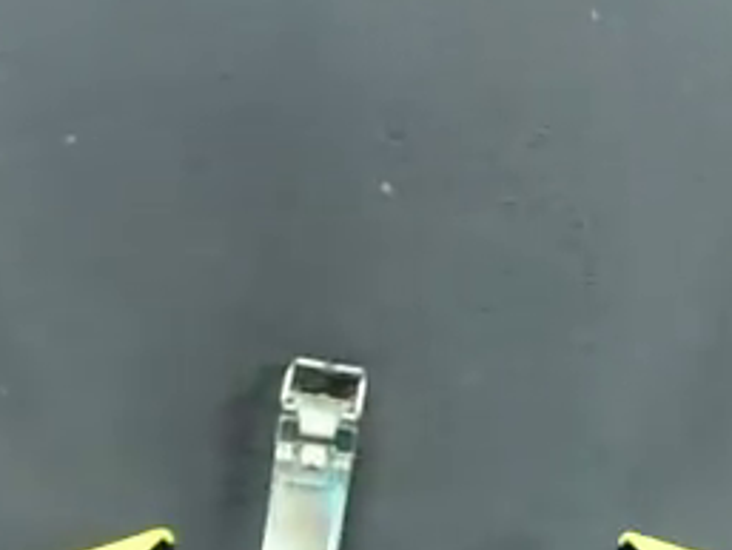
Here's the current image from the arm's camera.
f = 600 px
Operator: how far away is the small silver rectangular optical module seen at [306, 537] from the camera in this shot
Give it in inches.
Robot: The small silver rectangular optical module seen at [306, 537] sits about 4.0 inches away.
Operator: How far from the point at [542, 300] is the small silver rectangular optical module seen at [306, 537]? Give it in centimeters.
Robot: ~6.2 centimeters
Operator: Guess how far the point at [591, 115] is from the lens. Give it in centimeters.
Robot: That's 10.8 centimeters.
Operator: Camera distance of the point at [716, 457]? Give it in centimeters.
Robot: I'd say 10.6 centimeters.
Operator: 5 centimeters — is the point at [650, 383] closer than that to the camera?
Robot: no
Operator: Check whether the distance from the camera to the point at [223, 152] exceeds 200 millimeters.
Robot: no
